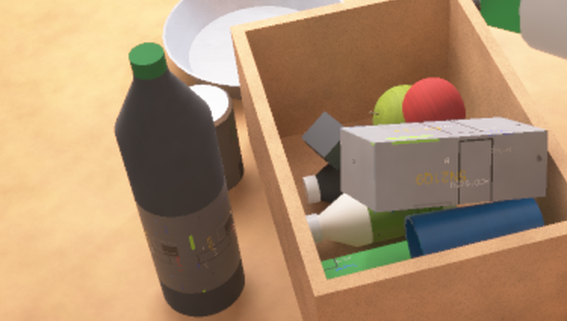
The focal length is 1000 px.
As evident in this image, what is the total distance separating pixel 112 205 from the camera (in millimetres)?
1157

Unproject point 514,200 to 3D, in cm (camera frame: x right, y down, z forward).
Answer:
(21.0, 3.6, 90.4)

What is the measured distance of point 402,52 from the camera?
1153 mm

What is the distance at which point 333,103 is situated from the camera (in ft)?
3.884

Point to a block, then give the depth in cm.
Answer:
(325,140), 106.3 cm

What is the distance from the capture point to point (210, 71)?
1.301 m

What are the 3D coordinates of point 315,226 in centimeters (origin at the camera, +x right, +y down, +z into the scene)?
(3.3, 6.9, 104.4)

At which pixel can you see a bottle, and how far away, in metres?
(179, 186), 0.896 metres

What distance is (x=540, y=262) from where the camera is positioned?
0.864 m

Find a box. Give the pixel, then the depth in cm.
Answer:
[443, 162], 87.3 cm

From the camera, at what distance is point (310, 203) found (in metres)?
1.103

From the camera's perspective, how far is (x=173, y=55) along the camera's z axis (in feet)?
4.187

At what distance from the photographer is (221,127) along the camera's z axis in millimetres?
1084
